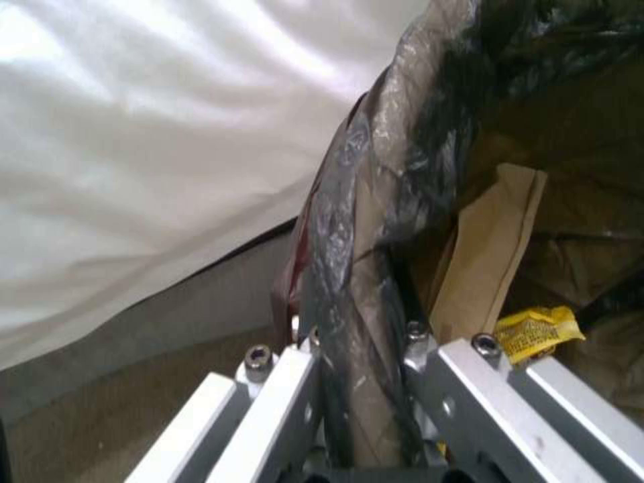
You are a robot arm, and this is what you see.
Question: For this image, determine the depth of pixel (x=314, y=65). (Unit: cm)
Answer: 27.5 cm

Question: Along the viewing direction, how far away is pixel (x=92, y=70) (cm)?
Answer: 21.2 cm

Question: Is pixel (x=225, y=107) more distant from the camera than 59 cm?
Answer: No

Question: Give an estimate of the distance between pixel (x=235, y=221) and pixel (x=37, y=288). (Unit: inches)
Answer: 6.6 in

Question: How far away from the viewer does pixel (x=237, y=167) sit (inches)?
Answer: 11.4 in

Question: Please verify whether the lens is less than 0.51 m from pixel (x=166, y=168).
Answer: Yes

